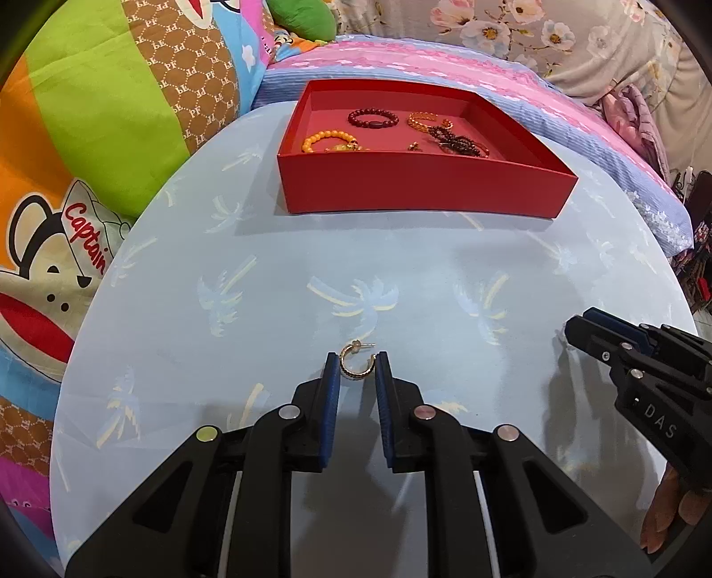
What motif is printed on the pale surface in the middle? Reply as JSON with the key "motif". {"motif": "palm trees"}
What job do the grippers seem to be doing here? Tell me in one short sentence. They seem to be handling a small hoop earring, perhaps to sort it with the other jewellery.
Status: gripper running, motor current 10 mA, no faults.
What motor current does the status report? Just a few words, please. 10 mA
Tell me which of the point at column 378, row 127 and the point at column 514, row 375 is more distant from the lens. Use a full sentence. Depth comparison of the point at column 378, row 127 and the point at column 514, row 375: the farther is the point at column 378, row 127.
Please determine whether the earring at column 354, row 361 is closer to the camera than the point at column 248, row 472. Answer yes or no. No
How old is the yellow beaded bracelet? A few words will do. Can't tell from the photo.
distance from camera to the blue palm-print cloth at column 267, row 311? Use a full sentence. Seen from the camera, the blue palm-print cloth at column 267, row 311 lies at a depth of 14.7 cm.
